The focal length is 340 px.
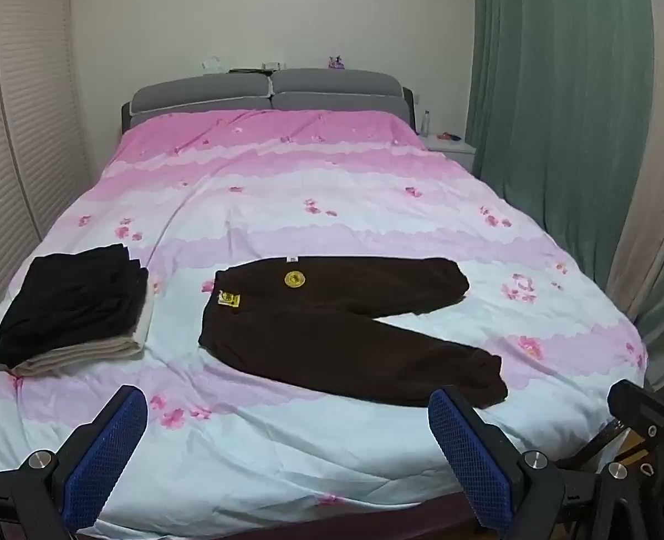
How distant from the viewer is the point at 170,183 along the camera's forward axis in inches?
44.44

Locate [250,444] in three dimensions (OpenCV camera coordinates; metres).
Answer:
(-0.111, 0.248, 0.432)

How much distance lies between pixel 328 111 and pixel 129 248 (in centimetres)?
136.4

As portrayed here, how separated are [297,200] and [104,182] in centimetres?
85.4

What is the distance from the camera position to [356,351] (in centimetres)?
55.8

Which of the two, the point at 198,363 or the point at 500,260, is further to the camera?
the point at 500,260

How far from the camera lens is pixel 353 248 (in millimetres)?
844

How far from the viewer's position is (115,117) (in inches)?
74.95

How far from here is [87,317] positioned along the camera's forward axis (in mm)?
486

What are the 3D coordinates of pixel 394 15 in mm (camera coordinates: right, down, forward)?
(521, -1845, 1955)

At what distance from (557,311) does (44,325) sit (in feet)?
3.686

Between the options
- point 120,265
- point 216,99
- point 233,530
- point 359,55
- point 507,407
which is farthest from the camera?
point 359,55

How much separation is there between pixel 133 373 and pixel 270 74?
2.066 m

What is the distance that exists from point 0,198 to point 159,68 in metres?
1.376

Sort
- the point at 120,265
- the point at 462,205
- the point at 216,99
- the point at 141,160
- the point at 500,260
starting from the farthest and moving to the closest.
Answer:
the point at 216,99 → the point at 141,160 → the point at 462,205 → the point at 500,260 → the point at 120,265

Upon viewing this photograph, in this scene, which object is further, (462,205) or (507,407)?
(462,205)

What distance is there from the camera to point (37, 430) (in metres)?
0.372

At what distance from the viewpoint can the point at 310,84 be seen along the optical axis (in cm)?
197.0

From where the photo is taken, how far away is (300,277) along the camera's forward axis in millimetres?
727

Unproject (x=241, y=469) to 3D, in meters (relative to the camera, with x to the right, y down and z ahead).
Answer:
(-0.116, 0.270, 0.396)

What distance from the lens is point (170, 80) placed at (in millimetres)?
1899

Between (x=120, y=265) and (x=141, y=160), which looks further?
(x=141, y=160)

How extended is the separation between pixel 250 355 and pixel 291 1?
2345 millimetres
